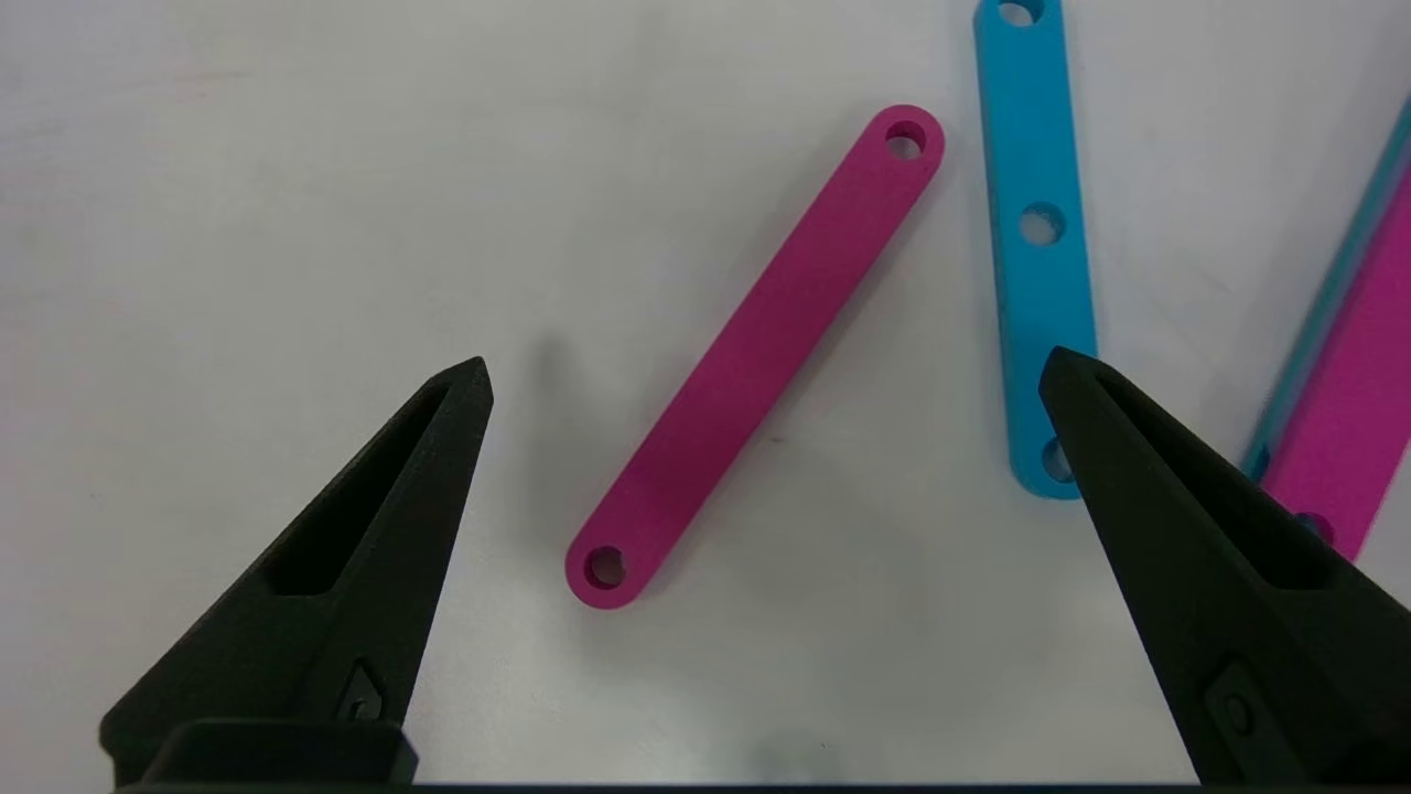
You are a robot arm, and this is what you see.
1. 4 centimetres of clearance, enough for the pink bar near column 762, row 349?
yep
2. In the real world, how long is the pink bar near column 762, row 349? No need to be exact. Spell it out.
thirteen centimetres
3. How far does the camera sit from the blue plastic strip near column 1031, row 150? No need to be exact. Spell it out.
sixteen centimetres
